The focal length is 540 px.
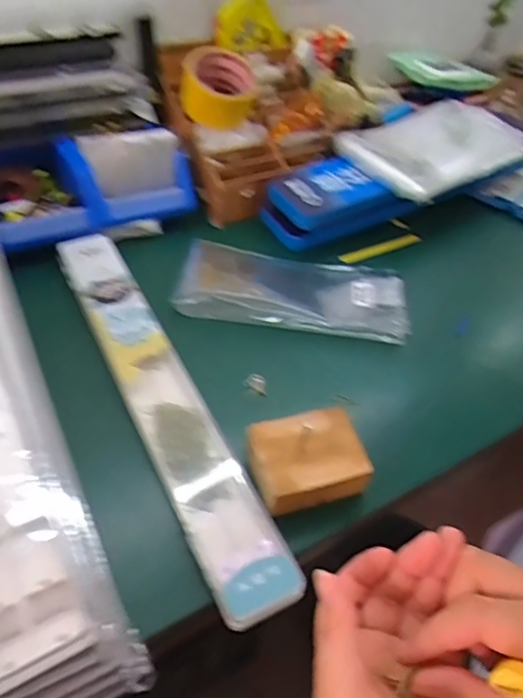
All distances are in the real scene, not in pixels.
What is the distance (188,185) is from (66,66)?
0.601 feet

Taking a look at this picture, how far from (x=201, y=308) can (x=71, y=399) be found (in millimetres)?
160

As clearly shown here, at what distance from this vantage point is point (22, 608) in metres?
0.262

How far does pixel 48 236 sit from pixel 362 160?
0.387 m

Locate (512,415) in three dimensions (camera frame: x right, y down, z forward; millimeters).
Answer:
(323, 85, 694)

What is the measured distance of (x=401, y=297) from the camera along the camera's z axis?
59.9 cm

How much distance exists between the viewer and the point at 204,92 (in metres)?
0.645

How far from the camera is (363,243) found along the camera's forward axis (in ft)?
2.257

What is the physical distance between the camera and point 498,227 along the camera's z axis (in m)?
0.718

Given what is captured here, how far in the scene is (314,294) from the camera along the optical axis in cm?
60.4

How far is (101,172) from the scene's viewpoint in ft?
2.040

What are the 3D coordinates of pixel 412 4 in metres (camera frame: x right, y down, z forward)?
(0.260, -0.593, 0.927)

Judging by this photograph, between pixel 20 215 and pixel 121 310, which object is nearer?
pixel 121 310

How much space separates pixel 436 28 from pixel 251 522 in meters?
0.887

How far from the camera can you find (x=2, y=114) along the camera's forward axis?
63.8 cm

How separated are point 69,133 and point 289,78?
0.309m

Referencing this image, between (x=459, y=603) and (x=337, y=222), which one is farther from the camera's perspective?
(x=337, y=222)

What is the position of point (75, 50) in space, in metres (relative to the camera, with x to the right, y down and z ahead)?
(-0.207, -0.332, 0.599)

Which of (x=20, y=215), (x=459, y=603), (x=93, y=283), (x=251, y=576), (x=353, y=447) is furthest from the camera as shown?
(x=20, y=215)

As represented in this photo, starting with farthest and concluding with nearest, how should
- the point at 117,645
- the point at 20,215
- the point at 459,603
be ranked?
the point at 20,215, the point at 117,645, the point at 459,603

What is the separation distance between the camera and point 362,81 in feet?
2.627

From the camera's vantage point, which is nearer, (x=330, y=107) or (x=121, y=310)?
(x=121, y=310)

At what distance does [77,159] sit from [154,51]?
0.186 m
